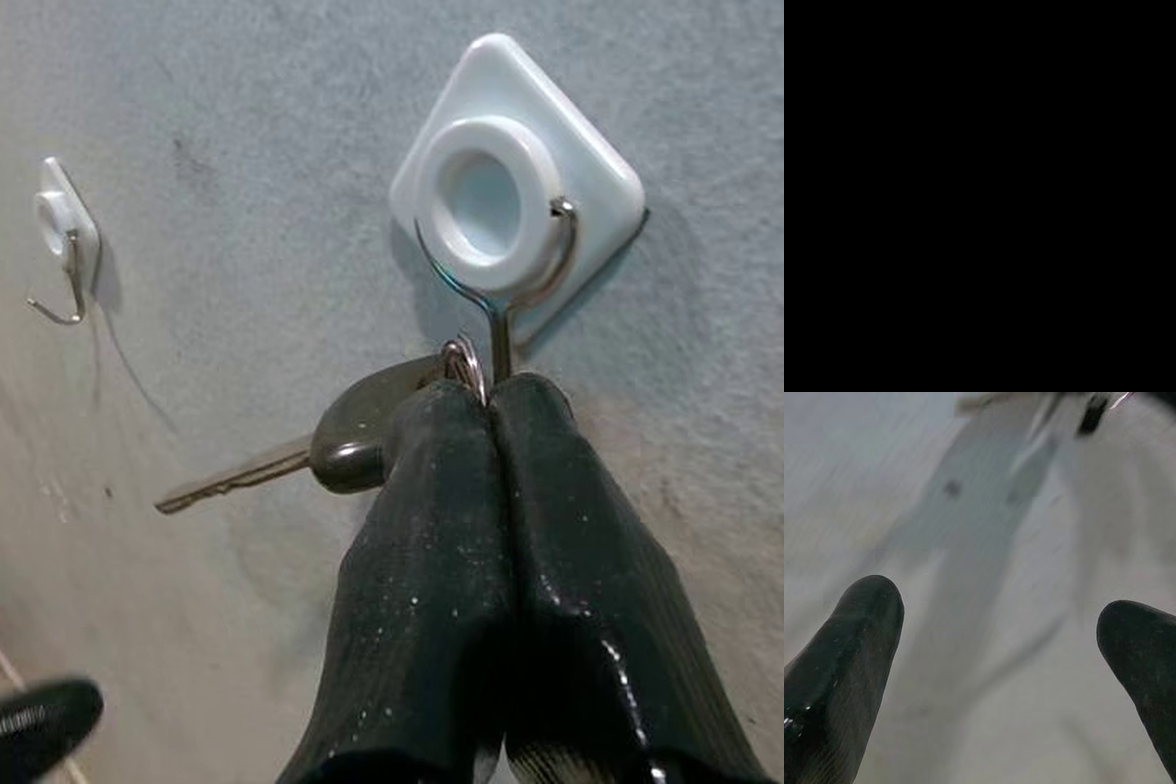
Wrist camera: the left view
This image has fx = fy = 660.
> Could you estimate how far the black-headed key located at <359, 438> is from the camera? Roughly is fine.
12 centimeters
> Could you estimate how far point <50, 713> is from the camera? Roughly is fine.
18 centimeters
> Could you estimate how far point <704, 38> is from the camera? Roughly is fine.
8 centimeters
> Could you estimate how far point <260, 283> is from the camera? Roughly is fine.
19 centimeters
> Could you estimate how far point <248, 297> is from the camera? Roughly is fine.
19 centimeters
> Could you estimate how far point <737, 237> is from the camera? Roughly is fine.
9 centimeters
